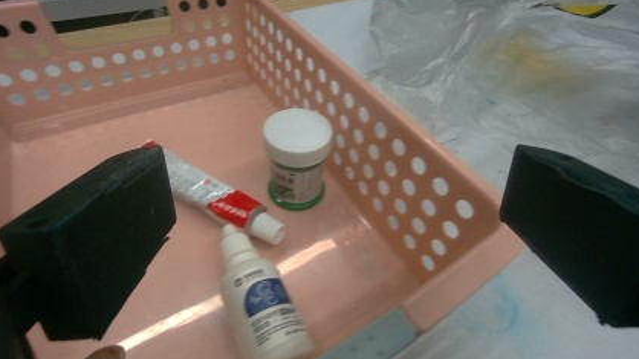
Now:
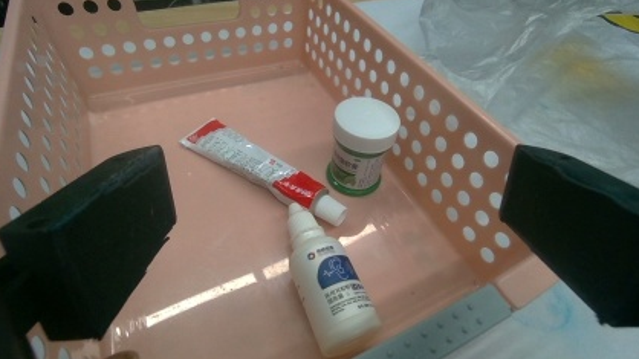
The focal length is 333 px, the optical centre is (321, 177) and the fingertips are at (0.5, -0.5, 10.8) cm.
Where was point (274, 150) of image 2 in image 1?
[212, 168]
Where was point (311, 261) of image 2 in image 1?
[237, 288]
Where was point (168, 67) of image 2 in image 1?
[101, 89]
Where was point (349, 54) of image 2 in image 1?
[285, 64]
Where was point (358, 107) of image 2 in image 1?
[287, 120]
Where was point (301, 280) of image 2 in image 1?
[230, 308]
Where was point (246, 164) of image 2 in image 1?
[180, 186]
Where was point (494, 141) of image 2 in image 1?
[419, 147]
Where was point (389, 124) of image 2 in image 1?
[319, 135]
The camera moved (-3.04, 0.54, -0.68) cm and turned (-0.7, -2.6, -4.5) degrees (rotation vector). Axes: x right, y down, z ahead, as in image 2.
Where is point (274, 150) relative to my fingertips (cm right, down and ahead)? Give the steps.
Match in image 1: (212, 168)
Lens distortion: small
Corrected for the turn = (212, 168) rotated by (0.7, 2.6, 4.5) degrees = (230, 156)
Disparity in x = 230 - 274 = -44 px
Pixels from centre = 230 - 321 = -91 px
Depth = (focal length * move right - pixels from centre * move ahead) / disparity = (333 * (-3.04) - (-91) * (-0.68)) / (-44) = (-1012.32 - 61.88) / (-44) = -1074.2 / (-44) = 24.4 cm
Right of the camera = (x - centre x) * depth / focal length = (274 - 321) * 24.4 / 333 = -3.4 cm
Down from the camera = (y - centre y) * depth / focal length = (150 - 177) * 24.4 / 333 = -2.0 cm
Offset = (right, down, depth) - fingertips = (-3.4, -2.0, 24.4) - (0.5, -0.5, 10.8) = (-3.9, -1.5, 13.6) cm
Would closing now pinch that exact spot? no
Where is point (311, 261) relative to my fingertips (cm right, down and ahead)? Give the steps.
Match in image 1: (237, 288)
Lens distortion: small
Corrected for the turn = (237, 288) rotated by (0.7, 2.6, 4.5) degrees = (245, 276)
Disparity in x = 245 - 311 = -66 px
Pixels from centre = 245 - 321 = -76 px
Depth = (focal length * move right - pixels from centre * move ahead) / disparity = (333 * (-3.04) - (-76) * (-0.68)) / (-66) = (-1012.32 - 51.68) / (-66) = -1064 / (-66) = 16.1 cm
Right of the camera = (x - centre x) * depth / focal length = (311 - 321) * 16.1 / 333 = -0.5 cm
Down from the camera = (y - centre y) * depth / focal length = (261 - 177) * 16.1 / 333 = 4.1 cm
Offset = (right, down, depth) - fingertips = (-0.5, 4.1, 16.1) - (0.5, -0.5, 10.8) = (-1.0, 4.6, 5.3) cm
Would closing now pinch that exact spot? no
